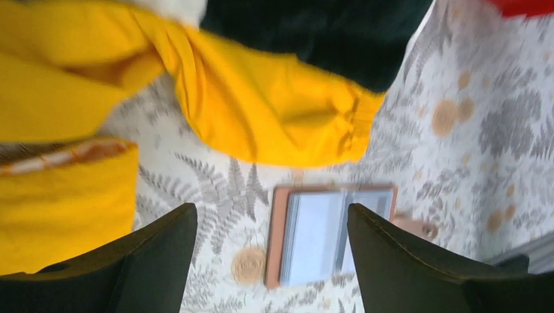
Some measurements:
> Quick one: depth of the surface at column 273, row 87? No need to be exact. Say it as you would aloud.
two hundred sixty-two millimetres
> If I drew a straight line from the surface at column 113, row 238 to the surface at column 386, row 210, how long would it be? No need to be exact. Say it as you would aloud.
two hundred seventy-nine millimetres
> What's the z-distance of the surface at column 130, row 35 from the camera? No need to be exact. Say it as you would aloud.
one hundred eighty-nine millimetres
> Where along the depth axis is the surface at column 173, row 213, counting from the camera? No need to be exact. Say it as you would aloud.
one hundred twenty-five millimetres
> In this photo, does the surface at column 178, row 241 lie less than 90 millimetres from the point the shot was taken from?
no
